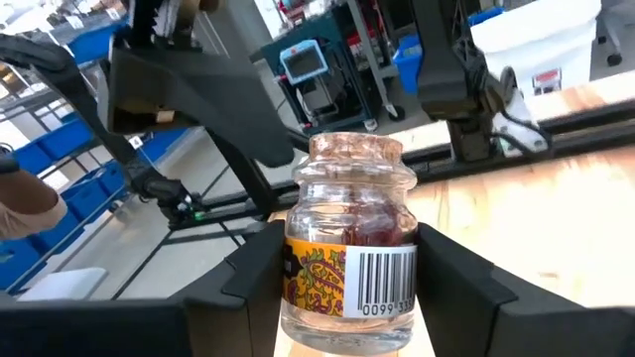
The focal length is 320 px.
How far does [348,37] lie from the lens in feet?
7.807

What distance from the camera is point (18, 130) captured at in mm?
3067

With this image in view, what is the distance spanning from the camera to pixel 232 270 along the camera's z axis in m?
0.069

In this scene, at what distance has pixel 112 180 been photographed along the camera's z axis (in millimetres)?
3325

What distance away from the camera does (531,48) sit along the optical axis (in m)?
1.210

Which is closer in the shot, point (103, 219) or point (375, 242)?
point (375, 242)

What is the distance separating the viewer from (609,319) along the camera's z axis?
0.130 feet

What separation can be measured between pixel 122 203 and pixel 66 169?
25.91 inches

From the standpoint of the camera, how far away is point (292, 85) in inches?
101.19

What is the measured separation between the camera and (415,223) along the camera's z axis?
0.302ft

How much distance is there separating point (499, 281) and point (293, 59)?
2437 millimetres

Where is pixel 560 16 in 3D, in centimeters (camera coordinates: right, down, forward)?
(88.7, -60.8, 116.8)

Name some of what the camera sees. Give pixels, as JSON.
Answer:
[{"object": "tiny glass jar", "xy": [349, 239]}]

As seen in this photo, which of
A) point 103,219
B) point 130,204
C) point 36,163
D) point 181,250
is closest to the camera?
point 181,250

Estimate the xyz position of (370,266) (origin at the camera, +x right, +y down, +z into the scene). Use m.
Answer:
(0.013, 0.021, 0.080)

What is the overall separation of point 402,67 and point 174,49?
183.8cm

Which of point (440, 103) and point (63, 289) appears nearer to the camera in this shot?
point (440, 103)

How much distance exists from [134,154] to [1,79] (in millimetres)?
3656
